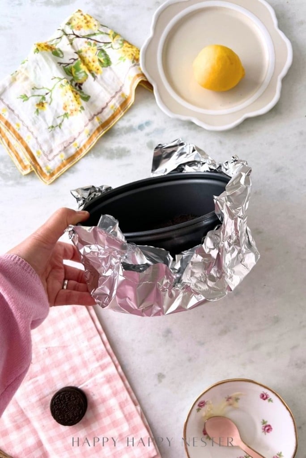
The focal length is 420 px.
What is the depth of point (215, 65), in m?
0.74
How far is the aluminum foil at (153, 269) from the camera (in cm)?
56.5
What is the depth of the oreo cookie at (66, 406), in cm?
70.0
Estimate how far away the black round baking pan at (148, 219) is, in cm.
64.6
